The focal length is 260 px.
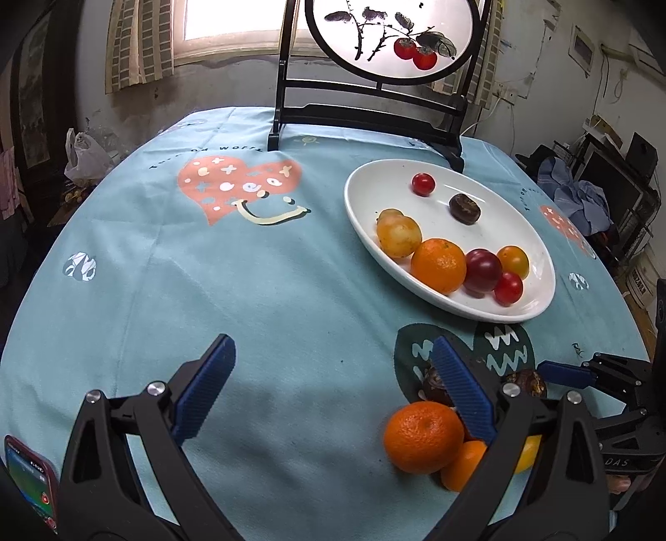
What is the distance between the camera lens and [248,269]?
0.196 metres

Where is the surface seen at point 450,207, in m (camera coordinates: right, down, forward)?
(0.146, -0.070, 0.290)

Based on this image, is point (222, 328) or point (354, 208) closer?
point (222, 328)

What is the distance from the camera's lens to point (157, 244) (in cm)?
19.5

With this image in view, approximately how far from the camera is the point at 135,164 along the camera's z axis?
0.274m

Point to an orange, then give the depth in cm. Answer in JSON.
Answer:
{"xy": [423, 436], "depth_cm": 10.1}

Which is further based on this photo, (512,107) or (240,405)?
(512,107)

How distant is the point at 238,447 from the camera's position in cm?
10.9

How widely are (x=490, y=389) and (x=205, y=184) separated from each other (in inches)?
12.13

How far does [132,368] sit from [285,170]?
0.276 meters

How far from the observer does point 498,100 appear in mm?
860

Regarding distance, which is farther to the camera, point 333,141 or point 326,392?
point 333,141

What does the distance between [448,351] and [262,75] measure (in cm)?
109.6

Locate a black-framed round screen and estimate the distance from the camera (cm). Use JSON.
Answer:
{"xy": [374, 52], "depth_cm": 32.3}

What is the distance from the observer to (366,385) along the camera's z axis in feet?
0.487

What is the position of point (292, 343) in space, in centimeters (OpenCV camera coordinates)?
(-2.7, 5.2, 16.2)

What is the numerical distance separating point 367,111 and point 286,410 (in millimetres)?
466

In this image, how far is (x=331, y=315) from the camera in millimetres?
180

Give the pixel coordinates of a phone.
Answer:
(31, 482)

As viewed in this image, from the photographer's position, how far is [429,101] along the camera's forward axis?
0.388 m
